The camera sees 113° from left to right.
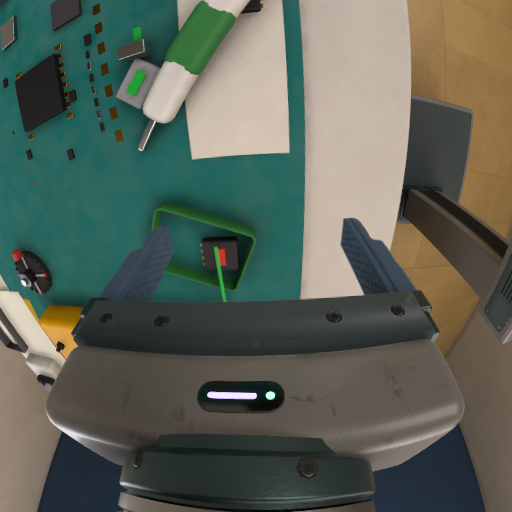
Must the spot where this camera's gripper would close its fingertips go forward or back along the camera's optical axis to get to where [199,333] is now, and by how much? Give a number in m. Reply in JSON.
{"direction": "back", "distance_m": 0.095}

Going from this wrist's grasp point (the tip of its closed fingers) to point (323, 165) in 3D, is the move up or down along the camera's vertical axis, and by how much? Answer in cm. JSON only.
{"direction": "up", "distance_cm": 10.2}

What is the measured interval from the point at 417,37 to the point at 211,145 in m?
1.15

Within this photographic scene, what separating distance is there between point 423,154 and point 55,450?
10.740 feet

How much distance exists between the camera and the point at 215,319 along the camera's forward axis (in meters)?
0.07

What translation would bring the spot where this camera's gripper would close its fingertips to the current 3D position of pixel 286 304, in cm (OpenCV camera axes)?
(0.9, 2.8, -8.7)

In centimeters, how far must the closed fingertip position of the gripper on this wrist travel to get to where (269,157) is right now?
17.5

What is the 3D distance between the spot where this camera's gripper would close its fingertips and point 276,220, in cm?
18.9

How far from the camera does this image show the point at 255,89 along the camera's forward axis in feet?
0.83

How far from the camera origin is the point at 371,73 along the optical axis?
0.24m

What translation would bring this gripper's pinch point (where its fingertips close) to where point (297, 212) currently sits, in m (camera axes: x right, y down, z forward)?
(0.056, -0.045, 0.177)

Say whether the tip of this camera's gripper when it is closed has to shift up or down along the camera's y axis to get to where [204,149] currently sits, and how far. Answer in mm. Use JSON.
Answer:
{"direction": "up", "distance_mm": 116}

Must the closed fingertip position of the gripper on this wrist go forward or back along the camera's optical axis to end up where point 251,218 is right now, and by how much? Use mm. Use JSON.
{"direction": "forward", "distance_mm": 183}

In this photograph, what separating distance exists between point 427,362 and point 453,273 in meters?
1.77

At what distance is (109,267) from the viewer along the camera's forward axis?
394 mm

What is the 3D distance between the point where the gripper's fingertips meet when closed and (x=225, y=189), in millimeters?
180

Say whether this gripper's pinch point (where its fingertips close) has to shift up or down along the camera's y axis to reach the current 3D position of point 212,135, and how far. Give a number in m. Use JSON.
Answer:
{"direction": "up", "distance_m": 0.130}

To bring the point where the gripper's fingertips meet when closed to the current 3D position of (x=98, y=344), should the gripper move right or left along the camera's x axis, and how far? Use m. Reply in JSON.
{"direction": "left", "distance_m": 0.047}

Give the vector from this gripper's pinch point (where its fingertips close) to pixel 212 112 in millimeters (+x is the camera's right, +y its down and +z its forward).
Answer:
(-50, -154, 105)

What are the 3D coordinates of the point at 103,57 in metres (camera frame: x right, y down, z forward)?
(-0.192, -0.250, 0.220)
